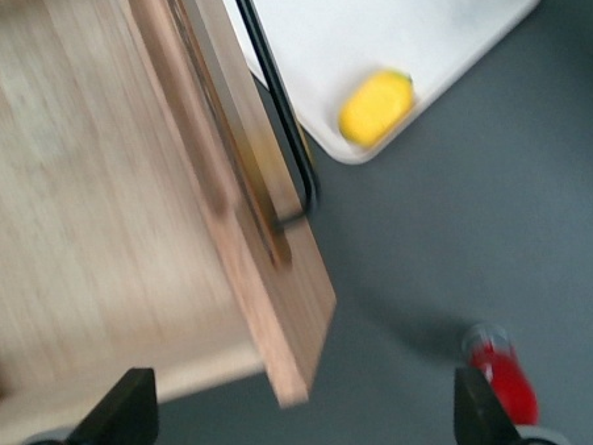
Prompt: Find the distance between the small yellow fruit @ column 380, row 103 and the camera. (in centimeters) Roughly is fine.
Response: 46 cm

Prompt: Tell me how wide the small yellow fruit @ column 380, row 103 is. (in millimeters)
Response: 47 mm

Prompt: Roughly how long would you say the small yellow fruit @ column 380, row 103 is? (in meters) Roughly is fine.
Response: 0.08 m

